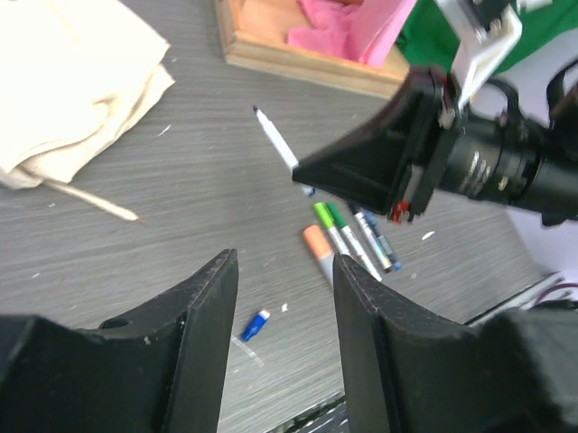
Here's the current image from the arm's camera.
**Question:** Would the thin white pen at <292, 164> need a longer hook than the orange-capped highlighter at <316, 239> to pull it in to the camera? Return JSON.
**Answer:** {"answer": "no"}

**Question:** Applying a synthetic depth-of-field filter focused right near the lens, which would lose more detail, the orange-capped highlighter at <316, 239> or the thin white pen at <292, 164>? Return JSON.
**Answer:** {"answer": "the orange-capped highlighter"}

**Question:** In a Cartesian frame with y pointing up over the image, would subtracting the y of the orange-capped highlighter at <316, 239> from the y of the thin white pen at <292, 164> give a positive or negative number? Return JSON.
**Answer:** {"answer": "positive"}

